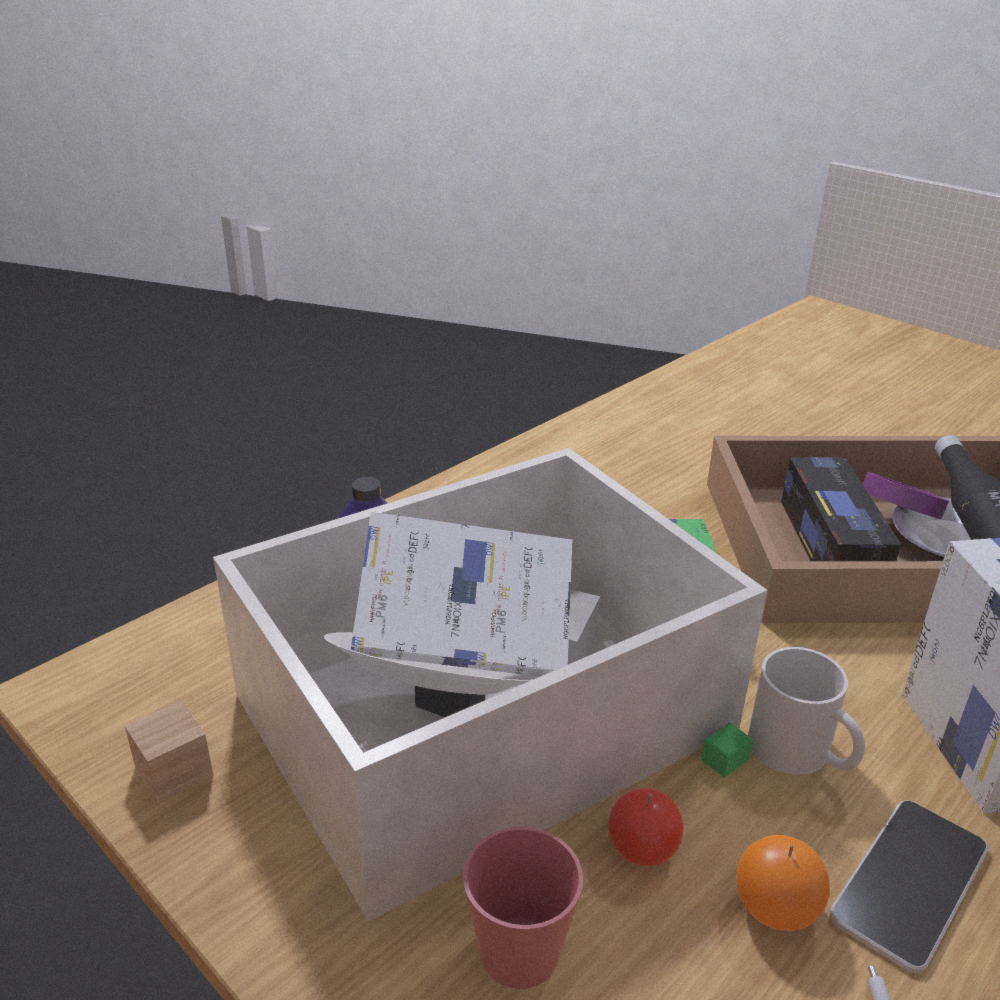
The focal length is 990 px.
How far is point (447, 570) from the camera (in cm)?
88.6
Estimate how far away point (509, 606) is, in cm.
88.0
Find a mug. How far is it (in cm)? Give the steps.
Location: (798, 722)
Endpoints: (797, 647), (810, 772)
Size in pixels = √((810 - 797)² + (772 - 647)²) = 126 px
Real size ≈ 11.5 cm
Depth = focal length × real size / size in pixels = 990 × 11.5 / 126 = 90.4 cm
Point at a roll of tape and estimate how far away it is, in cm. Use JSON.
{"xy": [905, 496], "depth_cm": 118.8}
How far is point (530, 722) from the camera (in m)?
0.777
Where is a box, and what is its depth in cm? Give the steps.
Location: (835, 513)
Endpoints: (799, 537), (867, 493)
Size in pixels = √((867 - 799)² + (537 - 493)²) = 81 px
Real size ≈ 9.6 cm
Depth = focal length × real size / size in pixels = 990 × 9.6 / 81 = 117.3 cm
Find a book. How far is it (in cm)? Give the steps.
Location: (464, 596)
Endpoints: (360, 582), (569, 611)
Size in pixels = √((569 - 360)² + (611 - 582)²) = 211 px
Real size ≈ 18.7 cm
Depth = focal length × real size / size in pixels = 990 × 18.7 / 211 = 87.7 cm
